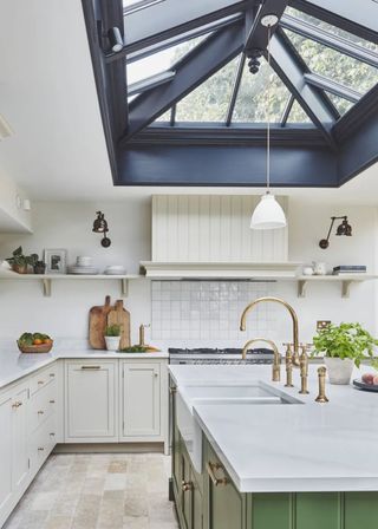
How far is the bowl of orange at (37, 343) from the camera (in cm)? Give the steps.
Edge pixels: (16, 343), (53, 343)
Actual span ~ 32.2 cm
Span in pixels = 53 - 16 = 37 px
Focal length ~ 520 px
Distance from the camera = focal length * actual span / span in pixels = 520 * 32.2 / 37 = 452.5 cm
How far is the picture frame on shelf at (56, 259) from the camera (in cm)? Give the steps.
Edge pixels: (55, 248), (55, 273)
Actual span ~ 24.7 cm
Span in pixels = 273 - 248 = 25 px
Distance from the camera = focal length * actual span / span in pixels = 520 * 24.7 / 25 = 513.8 cm
